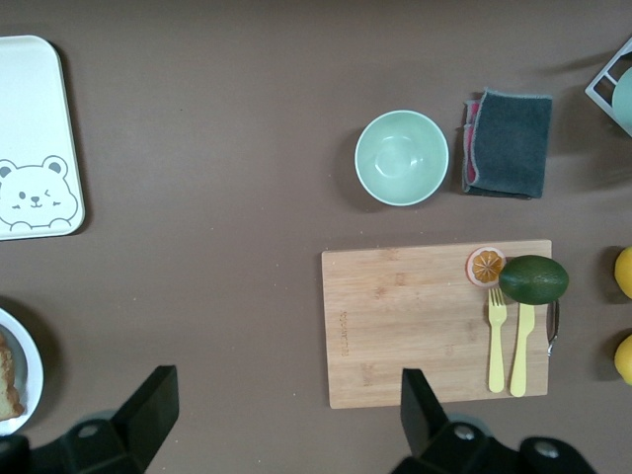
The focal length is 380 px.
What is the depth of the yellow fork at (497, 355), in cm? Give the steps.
Actual size ≈ 15.8 cm
Edge pixels: (497, 288), (497, 392)
Apparent size = 392 - 288 = 104 px
Distance = focal length * actual size / apparent size = 380 * 15.8 / 104 = 57.7 cm
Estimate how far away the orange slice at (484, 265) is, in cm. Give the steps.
Actual size ≈ 5.7 cm
Edge pixels: (476, 285), (492, 247)
Apparent size = sqrt((492 - 476)^2 + (285 - 247)^2) = 41 px
Distance = focal length * actual size / apparent size = 380 * 5.7 / 41 = 52.8 cm
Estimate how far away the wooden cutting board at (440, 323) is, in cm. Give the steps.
Actual size ≈ 23.6 cm
Edge pixels: (436, 246), (444, 400)
Apparent size = sqrt((444 - 436)^2 + (400 - 246)^2) = 154 px
Distance = focal length * actual size / apparent size = 380 * 23.6 / 154 = 58.2 cm
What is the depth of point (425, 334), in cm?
55.6
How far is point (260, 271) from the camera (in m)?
0.556
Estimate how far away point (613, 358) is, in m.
0.575
